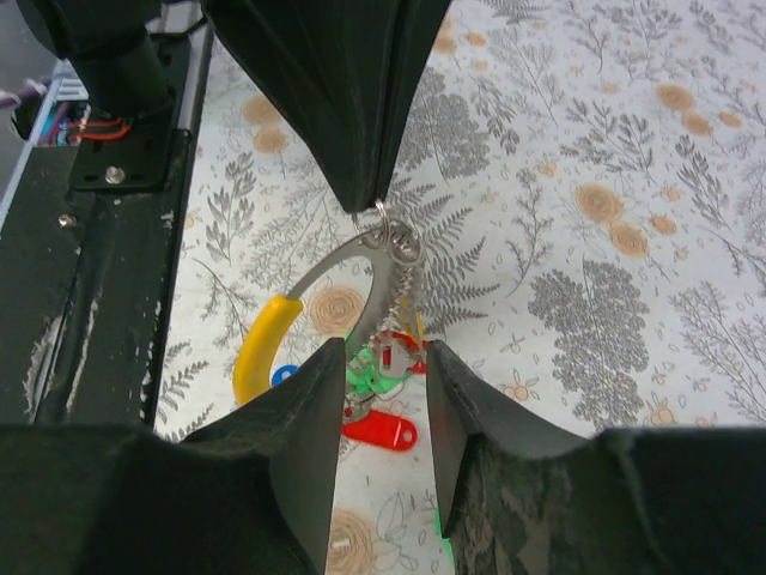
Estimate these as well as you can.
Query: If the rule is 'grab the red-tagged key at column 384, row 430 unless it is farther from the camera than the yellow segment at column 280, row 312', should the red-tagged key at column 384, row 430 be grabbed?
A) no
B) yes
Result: A)
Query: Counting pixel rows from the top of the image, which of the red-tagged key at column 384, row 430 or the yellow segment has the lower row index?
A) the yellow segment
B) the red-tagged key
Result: A)
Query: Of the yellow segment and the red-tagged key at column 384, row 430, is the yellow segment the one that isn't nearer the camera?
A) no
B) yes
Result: A)
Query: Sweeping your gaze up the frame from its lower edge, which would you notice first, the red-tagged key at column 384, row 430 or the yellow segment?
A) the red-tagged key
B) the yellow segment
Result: A)
